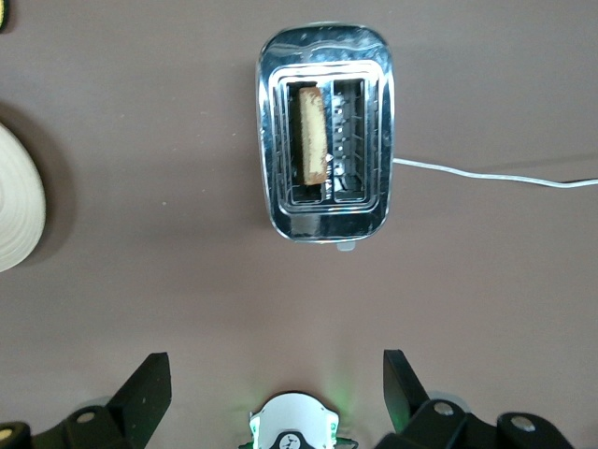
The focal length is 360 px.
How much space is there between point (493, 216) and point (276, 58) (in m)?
0.463

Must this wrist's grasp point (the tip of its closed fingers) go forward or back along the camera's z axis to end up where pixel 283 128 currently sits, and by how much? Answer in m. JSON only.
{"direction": "forward", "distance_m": 0.248}

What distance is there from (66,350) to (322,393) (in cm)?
52.3

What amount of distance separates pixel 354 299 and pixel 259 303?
0.587 ft

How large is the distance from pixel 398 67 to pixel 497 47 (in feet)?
0.497

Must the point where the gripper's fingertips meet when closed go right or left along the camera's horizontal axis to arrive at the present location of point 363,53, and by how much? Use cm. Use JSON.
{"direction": "right", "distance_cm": 7.7}

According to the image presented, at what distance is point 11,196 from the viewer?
58.8cm

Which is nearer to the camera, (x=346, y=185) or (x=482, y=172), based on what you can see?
(x=346, y=185)

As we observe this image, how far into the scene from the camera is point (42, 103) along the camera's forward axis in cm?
57.4

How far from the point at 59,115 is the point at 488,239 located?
754 mm

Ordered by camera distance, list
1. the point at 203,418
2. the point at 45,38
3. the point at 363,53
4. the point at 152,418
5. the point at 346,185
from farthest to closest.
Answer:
the point at 203,418
the point at 45,38
the point at 346,185
the point at 363,53
the point at 152,418

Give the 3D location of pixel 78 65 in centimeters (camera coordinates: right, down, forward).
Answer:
(-34.7, -25.0, 55.6)

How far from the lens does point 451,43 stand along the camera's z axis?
0.542m

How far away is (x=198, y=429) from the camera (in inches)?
30.66

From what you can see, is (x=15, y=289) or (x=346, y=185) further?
(x=15, y=289)

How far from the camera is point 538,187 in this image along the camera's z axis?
60.9 centimetres

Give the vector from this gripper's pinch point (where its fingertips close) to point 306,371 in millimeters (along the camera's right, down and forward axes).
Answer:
(20, 234, 564)

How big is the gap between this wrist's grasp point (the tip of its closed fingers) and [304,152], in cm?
27.1

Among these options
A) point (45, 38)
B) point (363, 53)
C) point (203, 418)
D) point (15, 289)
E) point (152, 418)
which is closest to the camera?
point (152, 418)

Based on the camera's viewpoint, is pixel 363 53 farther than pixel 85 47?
No

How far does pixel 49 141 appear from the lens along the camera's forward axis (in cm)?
59.2

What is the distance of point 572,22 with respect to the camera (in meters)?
0.534

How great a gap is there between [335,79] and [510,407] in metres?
0.765

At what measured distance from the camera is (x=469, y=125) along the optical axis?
22.78 inches

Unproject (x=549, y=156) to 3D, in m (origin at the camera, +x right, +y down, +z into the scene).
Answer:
(0.412, -0.115, 0.593)

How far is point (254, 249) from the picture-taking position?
64.8 centimetres

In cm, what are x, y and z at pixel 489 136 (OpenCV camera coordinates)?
(30.5, -14.6, 58.3)
